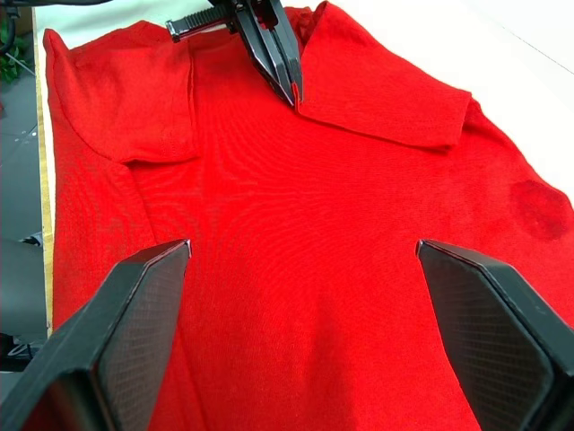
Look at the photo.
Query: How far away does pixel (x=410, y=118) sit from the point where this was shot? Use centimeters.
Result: 23.8
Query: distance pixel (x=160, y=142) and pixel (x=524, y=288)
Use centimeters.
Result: 20.9
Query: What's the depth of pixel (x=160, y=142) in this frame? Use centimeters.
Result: 22.3
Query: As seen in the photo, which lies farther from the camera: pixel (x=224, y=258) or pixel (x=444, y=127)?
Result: pixel (x=444, y=127)
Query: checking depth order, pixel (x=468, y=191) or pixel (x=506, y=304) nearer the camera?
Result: pixel (x=506, y=304)
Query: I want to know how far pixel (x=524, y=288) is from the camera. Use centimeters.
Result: 6.8
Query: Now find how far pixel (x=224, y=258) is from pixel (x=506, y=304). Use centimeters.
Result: 13.9
